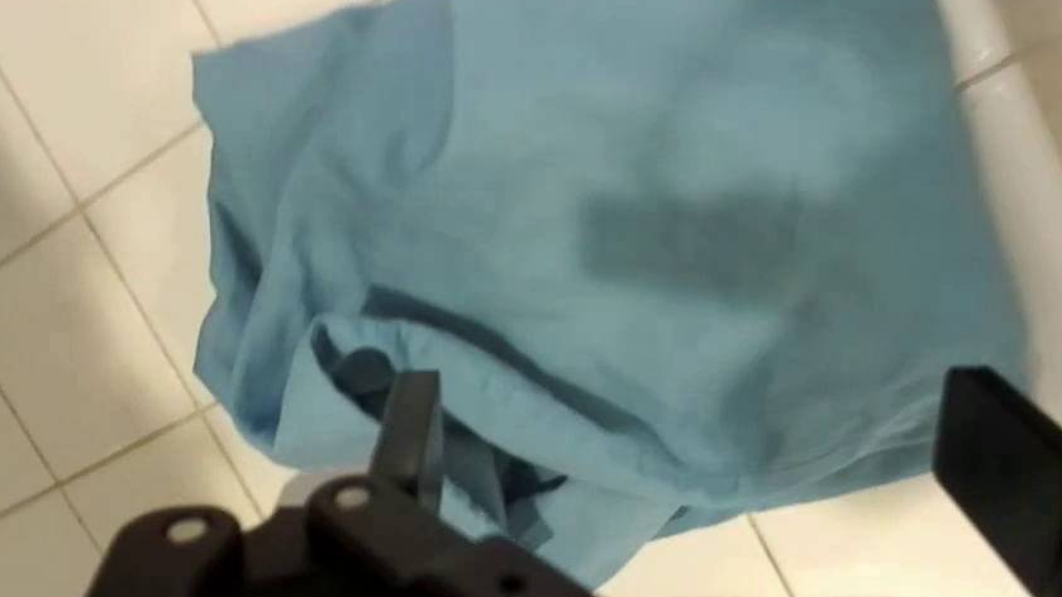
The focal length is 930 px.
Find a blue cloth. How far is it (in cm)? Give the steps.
Pixel: (596, 189)
Edge pixels: (197, 367), (957, 106)
Size in pixels = sqrt((957 - 197)**2 + (367 - 106)**2) = 804 px
Real size ~ 29.4 cm
Distance = focal length * real size / size in pixels = 930 * 29.4 / 804 = 34.0 cm
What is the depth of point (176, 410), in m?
0.459
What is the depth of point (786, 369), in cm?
32.4
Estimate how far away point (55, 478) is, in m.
0.500
